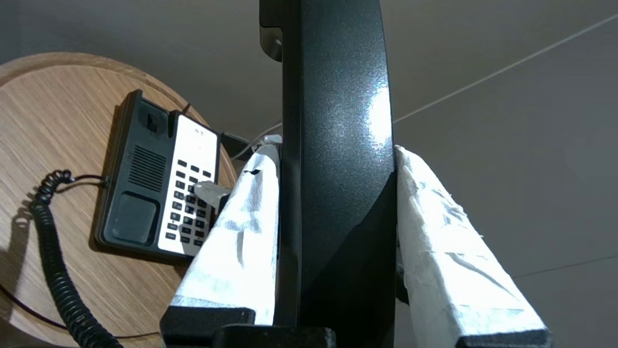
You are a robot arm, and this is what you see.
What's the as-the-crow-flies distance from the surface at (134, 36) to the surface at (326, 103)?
0.60 meters
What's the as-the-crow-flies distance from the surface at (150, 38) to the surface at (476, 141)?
0.81 meters
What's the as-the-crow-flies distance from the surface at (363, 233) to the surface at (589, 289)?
0.91 meters
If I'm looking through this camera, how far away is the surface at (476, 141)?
0.97 meters
